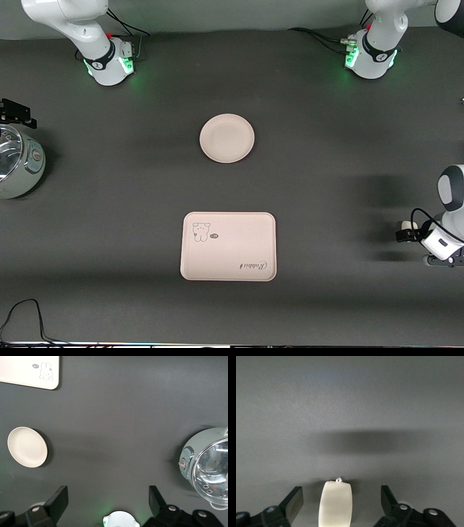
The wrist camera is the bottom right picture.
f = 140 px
Operator: What move in the plane perpendicular to the gripper's axis makes the tool tip face the bun @ 336,505 head-on?
Robot: left: 0.2 inches / down: 0.2 inches
Operator: So how far away from us is the bun @ 336,505 in this picture?
Robot: 6.0 inches
